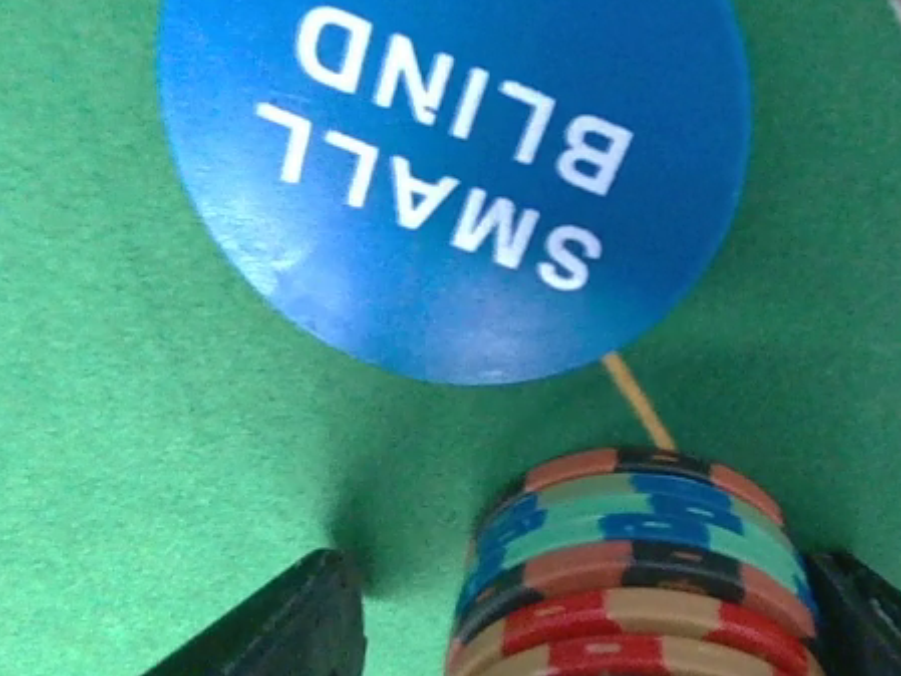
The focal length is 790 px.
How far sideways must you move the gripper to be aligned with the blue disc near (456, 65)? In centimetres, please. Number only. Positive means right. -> -1.0
